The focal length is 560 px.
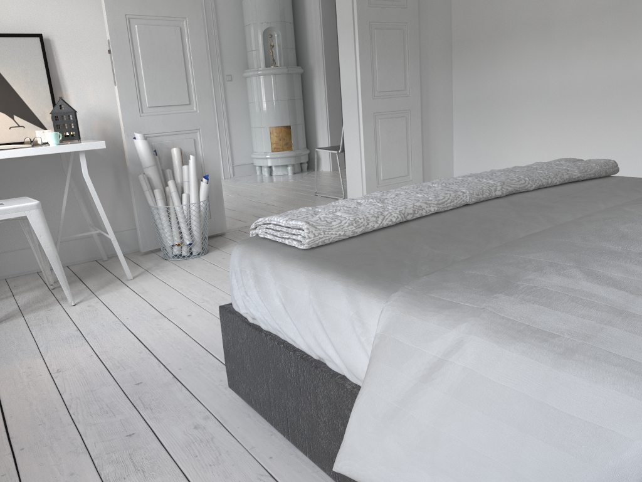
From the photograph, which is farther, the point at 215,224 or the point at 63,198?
the point at 215,224

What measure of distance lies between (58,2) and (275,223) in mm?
2610

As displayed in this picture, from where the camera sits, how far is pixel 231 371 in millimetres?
1720

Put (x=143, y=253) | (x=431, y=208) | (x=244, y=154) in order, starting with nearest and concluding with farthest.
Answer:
(x=431, y=208), (x=143, y=253), (x=244, y=154)

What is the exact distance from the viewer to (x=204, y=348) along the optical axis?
2.18 m

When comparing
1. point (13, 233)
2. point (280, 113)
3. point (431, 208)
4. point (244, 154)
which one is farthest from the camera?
point (244, 154)

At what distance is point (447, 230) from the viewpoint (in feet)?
4.69

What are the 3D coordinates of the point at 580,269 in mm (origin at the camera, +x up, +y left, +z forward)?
(-53, -454, 972)

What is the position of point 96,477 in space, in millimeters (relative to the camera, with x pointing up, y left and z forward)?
(-613, 577, 1431)

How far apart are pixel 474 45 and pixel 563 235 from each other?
4.21 metres

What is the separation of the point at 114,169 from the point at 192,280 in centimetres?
110

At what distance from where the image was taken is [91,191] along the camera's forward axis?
294cm

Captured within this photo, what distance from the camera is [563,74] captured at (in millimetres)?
4282

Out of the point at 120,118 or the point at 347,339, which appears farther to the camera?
the point at 120,118

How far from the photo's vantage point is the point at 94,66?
3.44 meters

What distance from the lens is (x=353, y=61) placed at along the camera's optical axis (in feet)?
15.0

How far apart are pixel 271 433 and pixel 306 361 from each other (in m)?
0.39

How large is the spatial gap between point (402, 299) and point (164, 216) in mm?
2599

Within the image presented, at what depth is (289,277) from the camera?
134cm

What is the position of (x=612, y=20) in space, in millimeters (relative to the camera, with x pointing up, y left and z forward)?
(1535, -2051, 3907)

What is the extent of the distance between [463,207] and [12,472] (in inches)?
57.1

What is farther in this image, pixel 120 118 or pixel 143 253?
pixel 143 253

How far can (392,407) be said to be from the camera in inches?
36.4
